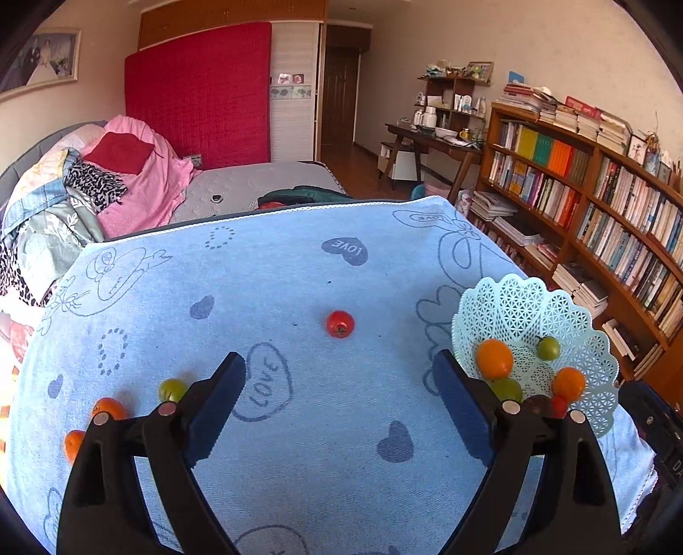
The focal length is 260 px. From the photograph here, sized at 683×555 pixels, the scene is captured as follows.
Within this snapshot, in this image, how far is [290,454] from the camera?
170mm

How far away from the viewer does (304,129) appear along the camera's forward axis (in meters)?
2.845

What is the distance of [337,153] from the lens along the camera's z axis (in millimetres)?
4104

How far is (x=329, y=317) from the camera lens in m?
0.262

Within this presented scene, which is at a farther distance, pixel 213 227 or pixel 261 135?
pixel 261 135

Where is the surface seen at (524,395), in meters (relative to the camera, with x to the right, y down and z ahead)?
(0.187, 0.114, 0.198)

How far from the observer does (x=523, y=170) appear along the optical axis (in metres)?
1.205

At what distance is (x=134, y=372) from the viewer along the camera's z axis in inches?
7.71

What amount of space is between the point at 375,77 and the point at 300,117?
1.906 metres

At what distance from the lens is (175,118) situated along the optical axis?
2023mm

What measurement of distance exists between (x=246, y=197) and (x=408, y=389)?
4.710ft

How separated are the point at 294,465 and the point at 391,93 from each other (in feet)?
13.548

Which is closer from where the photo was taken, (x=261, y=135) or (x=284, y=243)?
(x=284, y=243)

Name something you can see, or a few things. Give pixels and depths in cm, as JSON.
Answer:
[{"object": "green fruit", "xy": [172, 389], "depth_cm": 17.4}, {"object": "red tomato", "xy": [340, 323], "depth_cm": 25.3}, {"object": "bed", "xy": [239, 188], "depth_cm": 151.3}, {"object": "blue cloth", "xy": [273, 265], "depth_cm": 34.9}]

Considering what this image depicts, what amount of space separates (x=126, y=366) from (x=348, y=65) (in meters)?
5.789

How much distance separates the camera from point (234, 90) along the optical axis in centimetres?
205.6

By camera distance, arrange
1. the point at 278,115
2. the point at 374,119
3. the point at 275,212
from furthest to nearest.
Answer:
the point at 374,119 → the point at 278,115 → the point at 275,212

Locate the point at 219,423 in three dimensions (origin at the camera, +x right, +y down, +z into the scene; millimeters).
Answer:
(-43, 50, 77)
